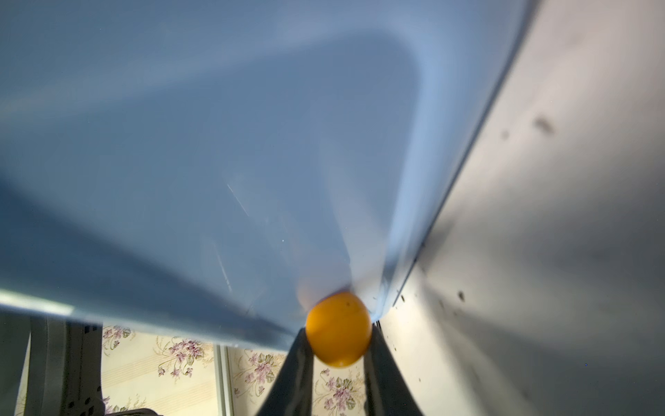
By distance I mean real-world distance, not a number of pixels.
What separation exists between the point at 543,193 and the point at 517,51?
0.019 m

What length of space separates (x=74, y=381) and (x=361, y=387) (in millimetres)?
481

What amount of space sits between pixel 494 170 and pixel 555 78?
0.043 feet

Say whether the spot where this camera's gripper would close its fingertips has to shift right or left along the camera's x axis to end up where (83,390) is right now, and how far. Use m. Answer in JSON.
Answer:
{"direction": "left", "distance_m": 0.361}

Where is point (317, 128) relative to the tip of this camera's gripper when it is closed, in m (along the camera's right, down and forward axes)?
(-0.003, -0.062, -0.059)

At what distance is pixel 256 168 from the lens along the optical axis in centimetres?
3.9

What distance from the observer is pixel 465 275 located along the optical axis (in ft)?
0.180

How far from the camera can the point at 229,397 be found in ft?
1.901

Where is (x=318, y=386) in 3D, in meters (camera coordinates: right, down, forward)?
(-0.042, 0.428, 0.595)

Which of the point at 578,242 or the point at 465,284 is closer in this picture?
the point at 578,242

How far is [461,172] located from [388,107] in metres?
0.019

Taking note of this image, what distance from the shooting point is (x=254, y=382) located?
23.92 inches

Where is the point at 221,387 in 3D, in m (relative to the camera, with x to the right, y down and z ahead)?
(-0.284, 0.422, 0.584)

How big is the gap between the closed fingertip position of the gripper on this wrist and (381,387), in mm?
38

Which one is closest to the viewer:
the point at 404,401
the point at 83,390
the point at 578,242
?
the point at 578,242

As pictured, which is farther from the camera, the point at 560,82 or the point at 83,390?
the point at 83,390

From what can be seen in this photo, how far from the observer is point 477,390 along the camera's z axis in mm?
66

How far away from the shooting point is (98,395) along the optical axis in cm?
35.9

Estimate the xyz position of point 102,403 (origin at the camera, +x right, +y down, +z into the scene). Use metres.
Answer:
(-0.358, 0.282, 0.359)

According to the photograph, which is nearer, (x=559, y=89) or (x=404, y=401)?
(x=559, y=89)

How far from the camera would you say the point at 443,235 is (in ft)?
0.186

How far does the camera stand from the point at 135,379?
629 mm

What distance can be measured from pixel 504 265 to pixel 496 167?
18 millimetres

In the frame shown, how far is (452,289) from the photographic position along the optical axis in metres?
0.063

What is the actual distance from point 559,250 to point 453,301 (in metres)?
0.035

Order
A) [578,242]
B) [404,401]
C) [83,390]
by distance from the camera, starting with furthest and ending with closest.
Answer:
[83,390], [404,401], [578,242]
